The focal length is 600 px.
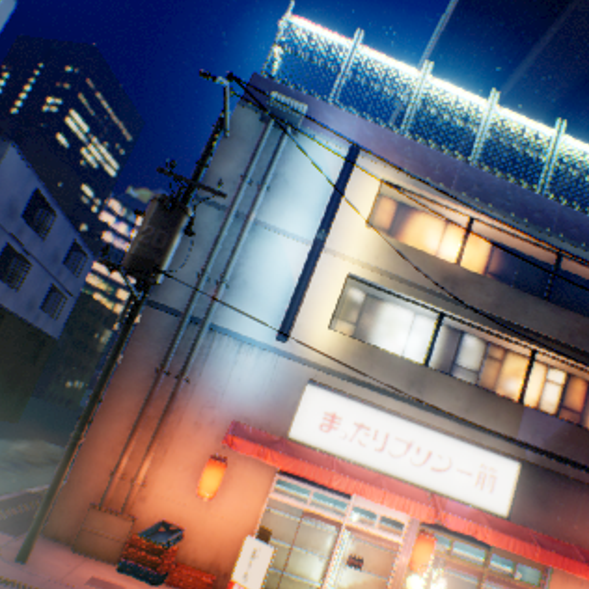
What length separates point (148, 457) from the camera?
13.8 m

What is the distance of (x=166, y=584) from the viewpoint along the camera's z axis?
1286cm

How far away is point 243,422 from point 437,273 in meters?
6.49

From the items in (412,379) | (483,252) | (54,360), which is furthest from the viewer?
(54,360)

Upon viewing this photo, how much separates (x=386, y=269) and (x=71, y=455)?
8.80 m

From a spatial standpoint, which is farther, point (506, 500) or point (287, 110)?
point (287, 110)

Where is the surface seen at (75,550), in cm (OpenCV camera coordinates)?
(-468, 558, 1308)

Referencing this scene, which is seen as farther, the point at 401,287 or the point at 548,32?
the point at 548,32

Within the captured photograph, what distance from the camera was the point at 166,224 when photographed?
38.5ft

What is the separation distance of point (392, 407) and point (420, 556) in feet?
11.7

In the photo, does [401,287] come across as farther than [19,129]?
No

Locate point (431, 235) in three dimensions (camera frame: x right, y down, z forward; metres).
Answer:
(4.09, -1.70, 17.37)

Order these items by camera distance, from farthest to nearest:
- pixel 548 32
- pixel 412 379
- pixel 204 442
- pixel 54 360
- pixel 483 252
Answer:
pixel 54 360
pixel 548 32
pixel 483 252
pixel 412 379
pixel 204 442

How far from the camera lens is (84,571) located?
38.8 feet

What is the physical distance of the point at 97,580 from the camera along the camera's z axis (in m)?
11.5

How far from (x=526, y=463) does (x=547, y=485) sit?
80cm

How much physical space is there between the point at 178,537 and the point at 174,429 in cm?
244

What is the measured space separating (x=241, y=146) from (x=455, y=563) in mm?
12129

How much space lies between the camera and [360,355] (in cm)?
1523

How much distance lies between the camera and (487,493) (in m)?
14.9

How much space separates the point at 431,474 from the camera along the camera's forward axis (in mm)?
14910

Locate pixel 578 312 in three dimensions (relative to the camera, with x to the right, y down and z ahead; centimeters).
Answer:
(860, 55, 1734)

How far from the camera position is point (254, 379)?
48.6ft
